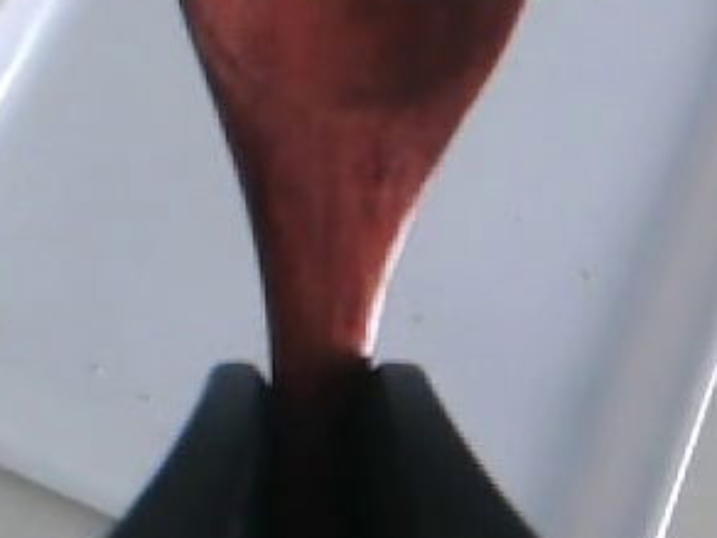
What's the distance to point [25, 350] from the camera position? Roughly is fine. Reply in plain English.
About 269 millimetres from the camera.
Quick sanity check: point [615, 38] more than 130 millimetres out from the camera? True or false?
true
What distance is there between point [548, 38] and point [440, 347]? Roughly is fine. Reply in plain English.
The distance is about 85 millimetres.
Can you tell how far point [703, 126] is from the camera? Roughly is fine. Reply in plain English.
321 millimetres, roughly.
